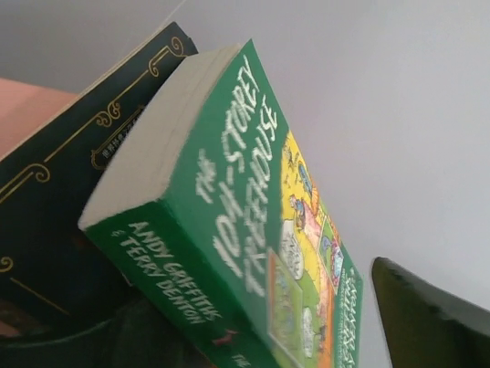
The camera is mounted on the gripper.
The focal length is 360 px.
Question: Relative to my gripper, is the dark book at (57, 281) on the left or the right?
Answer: left

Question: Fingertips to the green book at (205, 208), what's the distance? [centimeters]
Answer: 6.1

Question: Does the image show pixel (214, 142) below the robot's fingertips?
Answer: no

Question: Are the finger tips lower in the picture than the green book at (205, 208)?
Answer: yes

